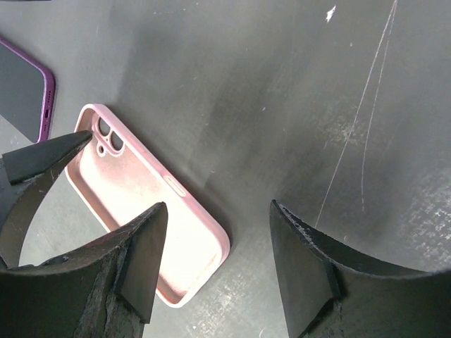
For alignment with the dark phone at pixel <27, 82>, is a left correction of the hand required?
Yes
Is the purple case at pixel <49, 79> sitting left or right of the fingertips?
I'm going with left.
Given the gripper's current pointing direction, how far ahead of the fingertips is the dark phone at pixel <27, 82>?
About 5.5 inches, forward only.
Where does the pink case at pixel <121, 182> sit, left or right, with respect to the gripper?
Looks like left.
